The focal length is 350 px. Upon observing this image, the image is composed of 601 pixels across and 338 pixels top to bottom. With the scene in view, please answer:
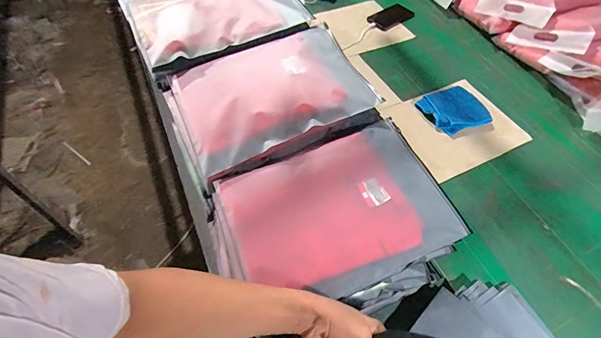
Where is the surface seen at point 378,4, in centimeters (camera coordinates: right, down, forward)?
(27.4, -57.1, 119.3)

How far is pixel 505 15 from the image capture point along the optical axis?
3.312 feet

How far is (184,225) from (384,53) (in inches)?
45.72

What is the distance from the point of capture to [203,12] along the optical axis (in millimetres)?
754

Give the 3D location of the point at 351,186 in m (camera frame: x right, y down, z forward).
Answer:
(0.085, 0.029, 0.568)

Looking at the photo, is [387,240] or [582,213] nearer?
[387,240]

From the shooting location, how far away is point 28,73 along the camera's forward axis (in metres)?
2.163

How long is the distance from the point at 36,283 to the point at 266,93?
1.454 ft

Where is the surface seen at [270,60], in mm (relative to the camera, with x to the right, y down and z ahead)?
(-57, -209, 680)

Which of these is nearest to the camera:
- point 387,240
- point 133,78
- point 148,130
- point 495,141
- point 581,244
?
point 387,240

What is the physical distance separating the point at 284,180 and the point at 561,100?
0.884 meters

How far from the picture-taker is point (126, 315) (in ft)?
1.251

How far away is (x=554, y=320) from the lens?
1.959ft

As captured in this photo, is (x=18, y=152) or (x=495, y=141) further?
(x=18, y=152)

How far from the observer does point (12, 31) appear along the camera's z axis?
2063mm

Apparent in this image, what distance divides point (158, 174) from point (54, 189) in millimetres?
458

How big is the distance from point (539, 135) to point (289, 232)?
72.3cm

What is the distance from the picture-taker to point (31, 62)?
2.173m

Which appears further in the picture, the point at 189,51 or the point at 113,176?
the point at 113,176

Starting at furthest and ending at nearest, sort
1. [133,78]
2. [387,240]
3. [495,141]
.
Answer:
[133,78] → [495,141] → [387,240]

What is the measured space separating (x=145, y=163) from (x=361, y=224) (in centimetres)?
160.1

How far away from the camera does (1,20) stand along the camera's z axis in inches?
79.08

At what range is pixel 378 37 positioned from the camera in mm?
1124
